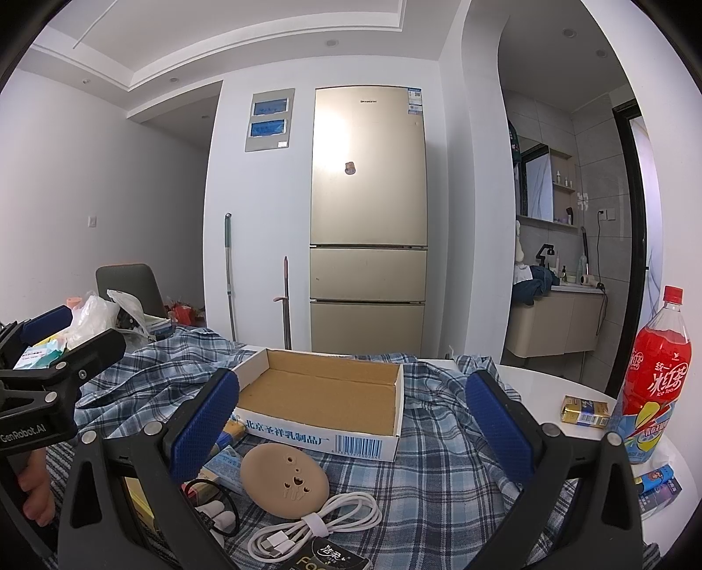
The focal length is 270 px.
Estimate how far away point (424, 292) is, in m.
1.186
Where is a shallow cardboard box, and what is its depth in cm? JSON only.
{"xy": [330, 404], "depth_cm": 36.6}
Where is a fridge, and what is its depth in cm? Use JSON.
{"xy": [369, 153], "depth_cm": 110.3}
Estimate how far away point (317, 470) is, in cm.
21.4
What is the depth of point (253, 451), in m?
0.204
